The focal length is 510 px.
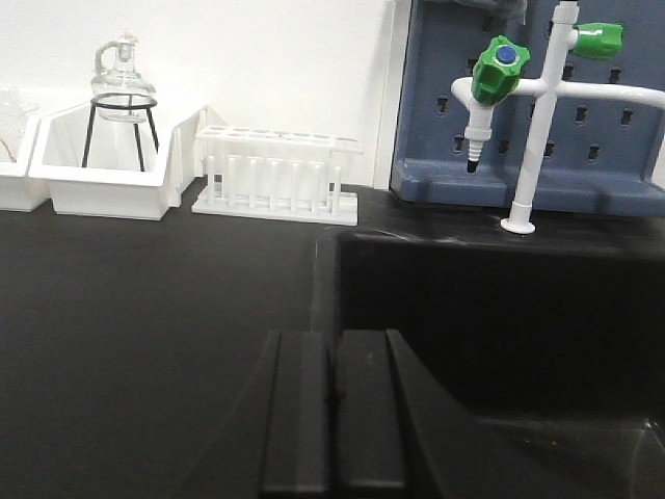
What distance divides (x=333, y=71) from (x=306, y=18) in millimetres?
84

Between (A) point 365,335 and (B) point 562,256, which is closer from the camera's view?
(A) point 365,335

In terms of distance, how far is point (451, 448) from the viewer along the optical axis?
0.077 meters

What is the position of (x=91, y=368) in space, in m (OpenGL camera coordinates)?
(-0.175, -0.099, -0.377)

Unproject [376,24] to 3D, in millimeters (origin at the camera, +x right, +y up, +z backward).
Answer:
(65, 305, -755)

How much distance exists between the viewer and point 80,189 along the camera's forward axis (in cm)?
63.6

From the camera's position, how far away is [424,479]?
7.3 centimetres

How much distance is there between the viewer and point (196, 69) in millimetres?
784

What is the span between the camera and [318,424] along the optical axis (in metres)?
0.086

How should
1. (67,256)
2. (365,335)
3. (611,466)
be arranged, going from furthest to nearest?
(611,466), (67,256), (365,335)

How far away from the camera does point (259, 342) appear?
422 mm

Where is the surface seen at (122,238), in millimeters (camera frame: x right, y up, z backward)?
(-236, -6, -581)

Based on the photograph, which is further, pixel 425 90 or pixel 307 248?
pixel 425 90

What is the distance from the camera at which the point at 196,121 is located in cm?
72.6

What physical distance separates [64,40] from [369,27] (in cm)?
45.0

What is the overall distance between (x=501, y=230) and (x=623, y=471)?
34.5 cm

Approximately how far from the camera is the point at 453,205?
2.313ft

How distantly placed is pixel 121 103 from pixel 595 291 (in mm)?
681

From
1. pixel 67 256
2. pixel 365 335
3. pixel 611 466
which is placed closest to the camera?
pixel 365 335

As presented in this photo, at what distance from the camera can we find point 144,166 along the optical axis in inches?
31.05

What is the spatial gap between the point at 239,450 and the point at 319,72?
2.489ft

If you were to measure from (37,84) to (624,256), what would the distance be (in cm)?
87.5
